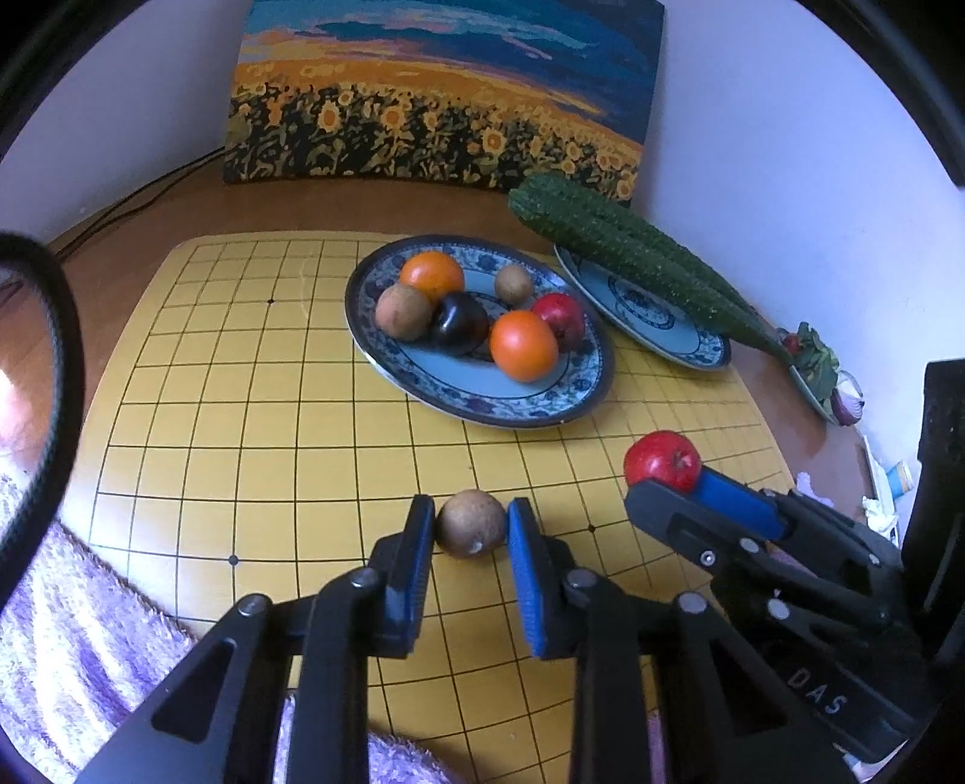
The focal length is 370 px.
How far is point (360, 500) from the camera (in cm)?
12.9
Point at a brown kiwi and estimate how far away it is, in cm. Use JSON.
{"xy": [470, 523], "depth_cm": 11.3}
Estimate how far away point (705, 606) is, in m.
0.061
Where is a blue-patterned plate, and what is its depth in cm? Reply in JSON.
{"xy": [467, 388], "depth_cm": 16.8}
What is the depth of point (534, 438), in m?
0.167
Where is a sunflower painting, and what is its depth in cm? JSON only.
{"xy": [484, 93], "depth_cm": 27.7}
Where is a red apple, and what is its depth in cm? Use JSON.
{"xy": [661, 456], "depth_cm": 11.8}
